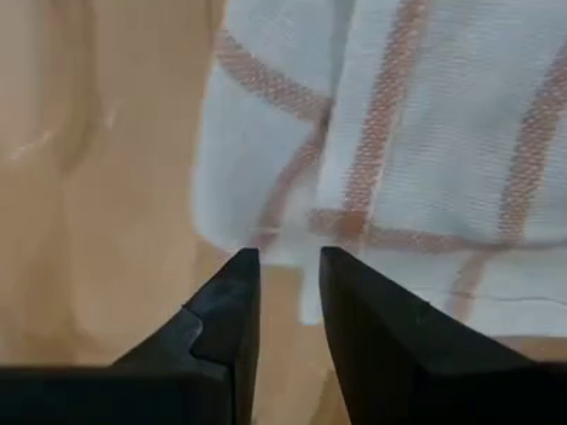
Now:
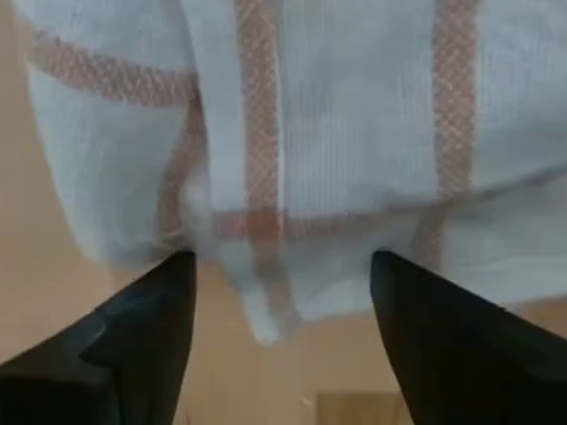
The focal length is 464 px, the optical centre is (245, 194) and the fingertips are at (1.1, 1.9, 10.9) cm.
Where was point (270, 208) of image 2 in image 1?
[361, 213]
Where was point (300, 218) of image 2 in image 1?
[382, 227]
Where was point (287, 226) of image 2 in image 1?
[370, 231]
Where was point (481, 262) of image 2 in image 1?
[510, 298]
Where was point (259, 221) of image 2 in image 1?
[349, 222]
